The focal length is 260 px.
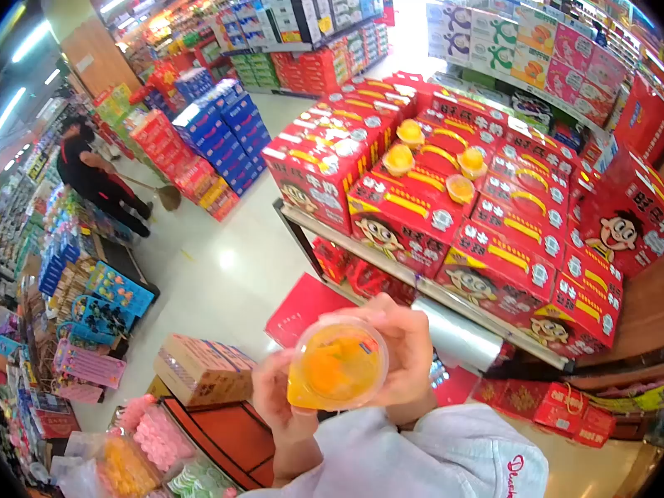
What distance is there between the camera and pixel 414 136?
1.994 feet

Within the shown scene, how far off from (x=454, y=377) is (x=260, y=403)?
137.4 cm

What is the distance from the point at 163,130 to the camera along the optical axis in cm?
141.3

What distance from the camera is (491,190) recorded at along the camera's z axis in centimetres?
55.1

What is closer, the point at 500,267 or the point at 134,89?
the point at 500,267

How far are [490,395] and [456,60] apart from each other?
211.8 centimetres

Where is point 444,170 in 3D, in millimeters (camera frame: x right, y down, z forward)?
(294, -203, 599)

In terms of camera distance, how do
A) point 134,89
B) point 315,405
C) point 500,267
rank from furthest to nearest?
point 134,89
point 500,267
point 315,405

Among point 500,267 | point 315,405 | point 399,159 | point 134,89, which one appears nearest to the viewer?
point 315,405

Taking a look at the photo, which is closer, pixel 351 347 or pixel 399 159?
pixel 351 347

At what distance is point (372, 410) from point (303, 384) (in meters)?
0.331

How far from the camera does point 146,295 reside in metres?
1.581

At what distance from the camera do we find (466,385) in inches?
47.27

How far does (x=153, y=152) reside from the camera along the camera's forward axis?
4.687 feet

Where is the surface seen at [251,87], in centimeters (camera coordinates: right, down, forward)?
(-108.8, -218.4, 283.8)

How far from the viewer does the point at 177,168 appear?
165.7cm

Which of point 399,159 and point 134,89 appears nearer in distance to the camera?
point 399,159

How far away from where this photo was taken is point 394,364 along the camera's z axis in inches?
7.75

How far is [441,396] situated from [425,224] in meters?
1.179

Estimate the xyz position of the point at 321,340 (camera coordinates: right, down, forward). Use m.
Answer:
(-0.007, 0.065, 0.172)

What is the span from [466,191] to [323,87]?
2.428 m

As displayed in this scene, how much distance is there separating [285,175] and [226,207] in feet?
4.892

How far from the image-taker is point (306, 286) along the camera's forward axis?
1.529 meters
